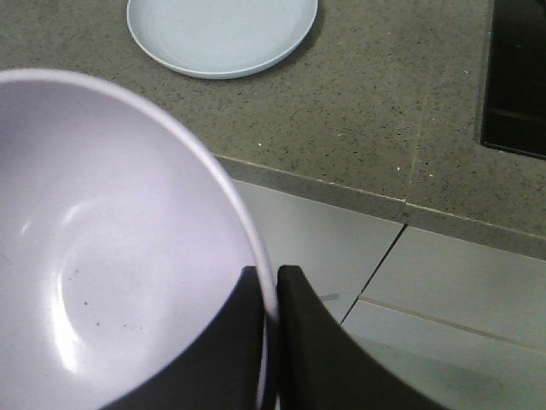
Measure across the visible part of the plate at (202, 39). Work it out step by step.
Physical span: about 19.1 cm
Edges: (135, 39), (302, 39)
Apparent span = 302 - 135 = 167 px
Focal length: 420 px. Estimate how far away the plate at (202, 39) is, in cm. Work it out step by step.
Distance = focal length * physical span / apparent span = 420 * 19.1 / 167 = 48.0 cm
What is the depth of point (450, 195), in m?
0.419
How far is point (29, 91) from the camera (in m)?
0.128
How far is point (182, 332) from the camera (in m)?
0.155
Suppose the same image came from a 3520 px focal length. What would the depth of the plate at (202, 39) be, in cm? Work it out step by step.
Distance = focal length * physical span / apparent span = 3520 * 19.1 / 167 = 402.6 cm
